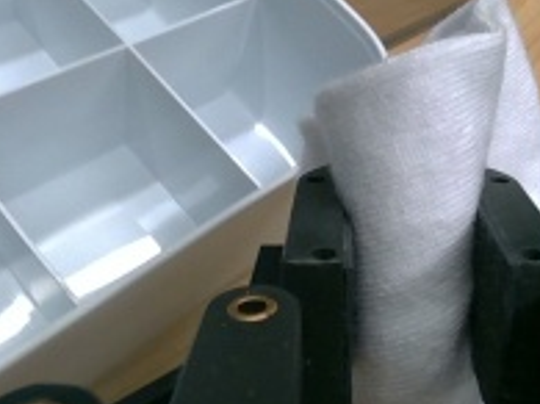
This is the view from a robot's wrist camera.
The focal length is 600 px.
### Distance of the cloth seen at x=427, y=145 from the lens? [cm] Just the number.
8.4

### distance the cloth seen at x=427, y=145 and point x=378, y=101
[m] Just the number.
0.010

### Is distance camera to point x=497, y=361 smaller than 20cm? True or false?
True

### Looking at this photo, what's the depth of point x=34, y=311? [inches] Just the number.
10.4

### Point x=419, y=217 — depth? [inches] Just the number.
3.4

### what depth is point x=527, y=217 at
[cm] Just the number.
8.5

